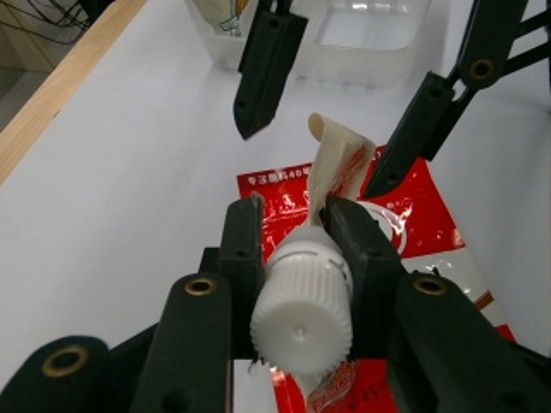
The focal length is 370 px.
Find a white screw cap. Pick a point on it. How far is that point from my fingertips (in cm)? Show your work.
Where the fingertips would meet: at (289, 227), depth ≈ 11.2 cm
White screw cap: at (302, 314), depth ≈ 7.3 cm
Forward = object depth − fingertip depth = 7.3 − 11.2 = -3.9 cm
Right of the fingertips ≈ -0.1 cm
Down from the fingertips ≈ 1.5 cm
Straight-line distance = √(forward² + right² + down²) = √((-3.9)² + (-0.1)² + 1.5²) = 4.2 cm
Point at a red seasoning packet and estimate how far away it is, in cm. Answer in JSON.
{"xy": [410, 214], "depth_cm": 29.0}
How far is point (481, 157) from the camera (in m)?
0.307
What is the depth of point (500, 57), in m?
0.102
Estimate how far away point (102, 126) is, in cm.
41.0
